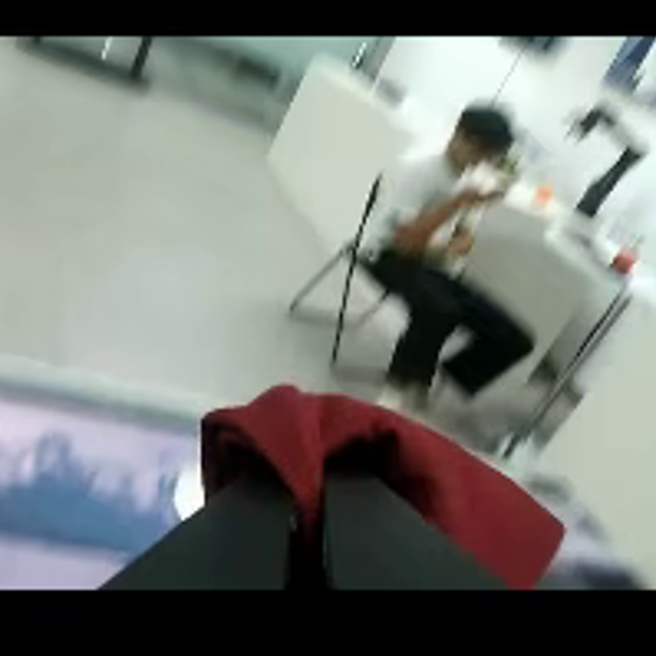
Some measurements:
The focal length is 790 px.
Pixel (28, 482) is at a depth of 83.7 cm.
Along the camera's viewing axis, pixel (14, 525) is 78.5 cm out.
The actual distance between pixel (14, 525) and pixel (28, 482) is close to 6.2 cm.
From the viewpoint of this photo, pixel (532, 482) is 140.6 cm away.
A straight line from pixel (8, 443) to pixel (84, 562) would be 17.8 cm long.
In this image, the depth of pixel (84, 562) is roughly 78.7 cm.
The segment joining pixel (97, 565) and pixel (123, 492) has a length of 11.1 cm.
